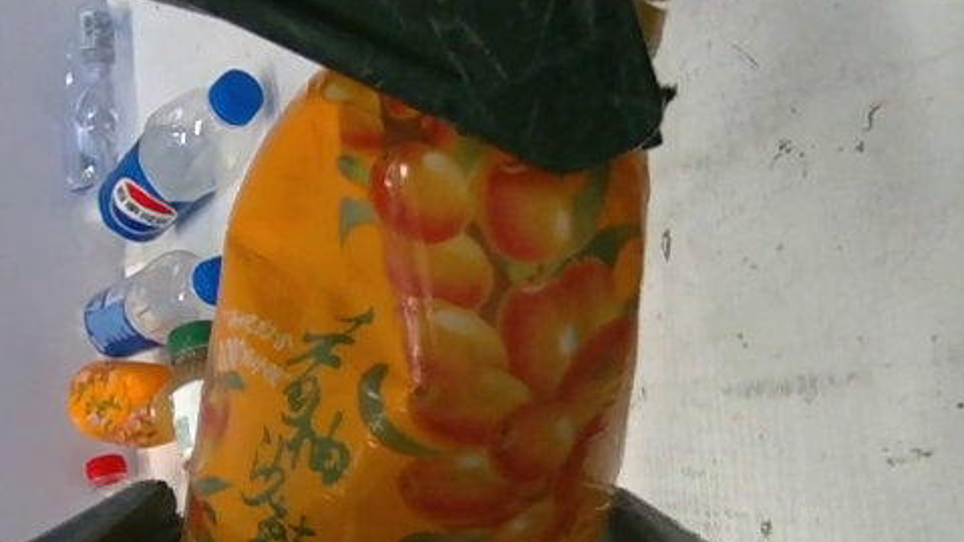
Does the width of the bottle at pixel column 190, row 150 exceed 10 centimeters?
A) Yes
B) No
B) No
